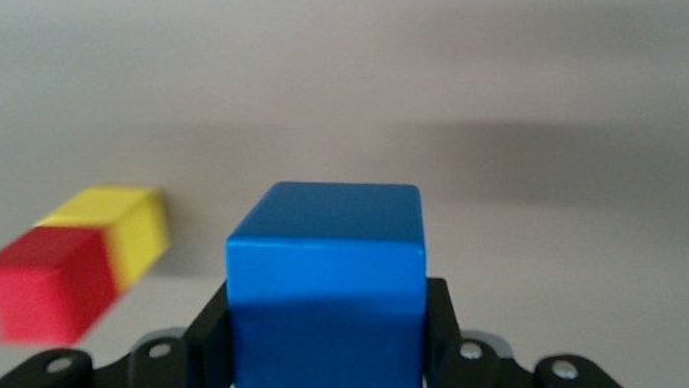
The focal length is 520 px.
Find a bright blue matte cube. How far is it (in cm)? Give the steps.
Pixel: (325, 259)
Opposite edges: (228, 300), (425, 300)
Span in pixels = 425 − 228 = 197 px
Real span ≈ 5.1 cm
Depth = focal length × real span / span in pixels = 520 × 5.1 / 197 = 13.5 cm
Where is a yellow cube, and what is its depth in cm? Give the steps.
Pixel: (127, 212)
Opposite edges: (79, 193), (159, 256)
Span in pixels = √((159 − 79)² + (256 − 193)²) = 102 px
Real span ≈ 6.7 cm
Depth = focal length × real span / span in pixels = 520 × 6.7 / 102 = 34.2 cm
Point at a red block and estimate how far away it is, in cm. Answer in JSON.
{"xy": [47, 286], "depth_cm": 25.9}
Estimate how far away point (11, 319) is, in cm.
26.4
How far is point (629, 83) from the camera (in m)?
0.289
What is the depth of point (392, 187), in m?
0.175
